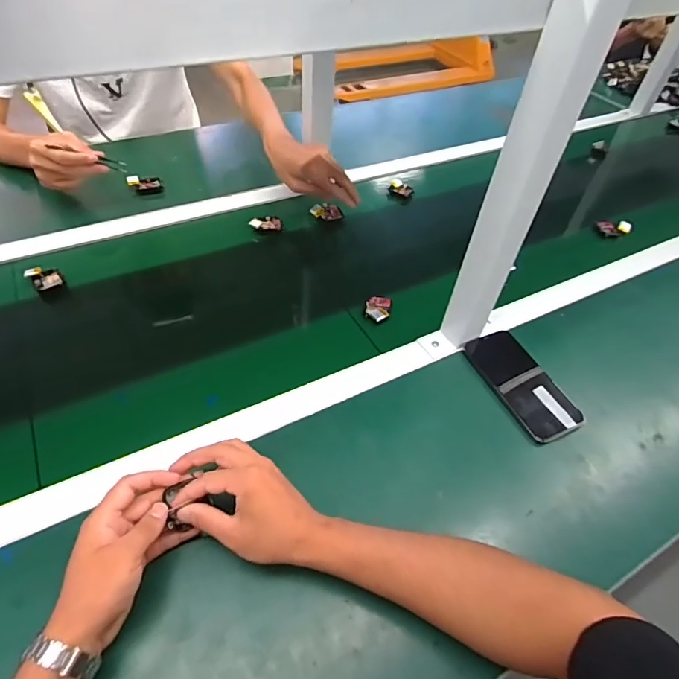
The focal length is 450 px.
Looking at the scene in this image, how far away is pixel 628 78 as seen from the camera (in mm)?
1196

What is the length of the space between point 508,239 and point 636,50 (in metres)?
1.433

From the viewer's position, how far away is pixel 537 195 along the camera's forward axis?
0.453 meters

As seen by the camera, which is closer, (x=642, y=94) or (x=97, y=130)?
(x=97, y=130)

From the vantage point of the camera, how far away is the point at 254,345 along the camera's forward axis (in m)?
0.625

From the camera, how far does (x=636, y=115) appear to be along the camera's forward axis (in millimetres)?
1104

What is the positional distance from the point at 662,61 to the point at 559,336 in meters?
0.854

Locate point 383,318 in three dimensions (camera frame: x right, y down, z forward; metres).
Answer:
(0.059, -0.029, 0.614)

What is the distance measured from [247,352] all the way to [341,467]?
217 mm

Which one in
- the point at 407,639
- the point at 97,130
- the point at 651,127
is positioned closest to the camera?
the point at 407,639

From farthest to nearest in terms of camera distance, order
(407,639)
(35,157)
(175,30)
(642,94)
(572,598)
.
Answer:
(642,94), (35,157), (407,639), (572,598), (175,30)

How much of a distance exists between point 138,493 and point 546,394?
459mm

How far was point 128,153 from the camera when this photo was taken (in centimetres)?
109.0

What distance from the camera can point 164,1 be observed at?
240 mm

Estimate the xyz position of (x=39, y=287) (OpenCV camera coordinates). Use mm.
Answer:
(-414, -71, 626)

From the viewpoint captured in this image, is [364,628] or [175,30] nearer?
[175,30]

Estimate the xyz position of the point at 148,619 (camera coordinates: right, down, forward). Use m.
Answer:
(-0.162, 0.238, 0.384)

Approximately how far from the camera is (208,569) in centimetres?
41.0

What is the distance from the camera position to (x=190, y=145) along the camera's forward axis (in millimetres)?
1080

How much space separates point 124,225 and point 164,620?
2.013 feet

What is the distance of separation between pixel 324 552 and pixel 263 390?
0.291 m

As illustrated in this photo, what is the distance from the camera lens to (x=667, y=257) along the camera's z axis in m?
0.746
